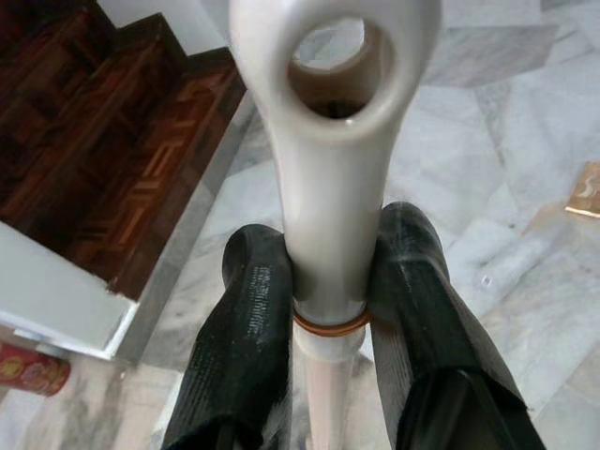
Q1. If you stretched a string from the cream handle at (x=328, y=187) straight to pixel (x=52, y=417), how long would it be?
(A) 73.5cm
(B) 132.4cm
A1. (B)

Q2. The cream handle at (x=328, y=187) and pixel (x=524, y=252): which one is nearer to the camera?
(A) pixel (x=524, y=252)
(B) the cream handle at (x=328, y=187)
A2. (B)

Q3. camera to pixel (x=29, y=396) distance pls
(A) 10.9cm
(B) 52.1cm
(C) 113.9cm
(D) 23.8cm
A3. (C)

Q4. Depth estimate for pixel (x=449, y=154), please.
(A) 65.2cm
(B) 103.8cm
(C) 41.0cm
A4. (B)

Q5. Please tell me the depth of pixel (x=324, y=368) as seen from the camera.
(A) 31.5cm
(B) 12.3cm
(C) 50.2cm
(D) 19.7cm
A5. (B)

